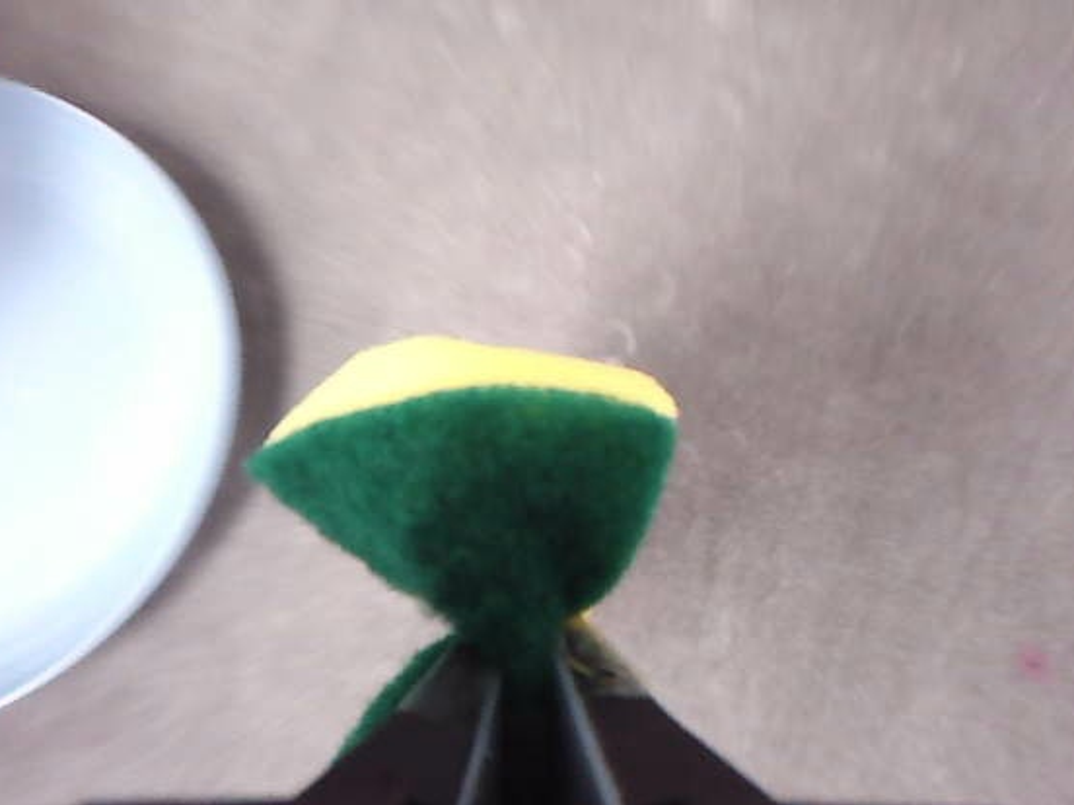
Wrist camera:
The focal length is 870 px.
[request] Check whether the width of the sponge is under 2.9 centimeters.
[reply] no
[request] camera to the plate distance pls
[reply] 27.6 centimeters from the camera.
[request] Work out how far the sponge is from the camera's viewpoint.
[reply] It's about 11.1 centimeters away.
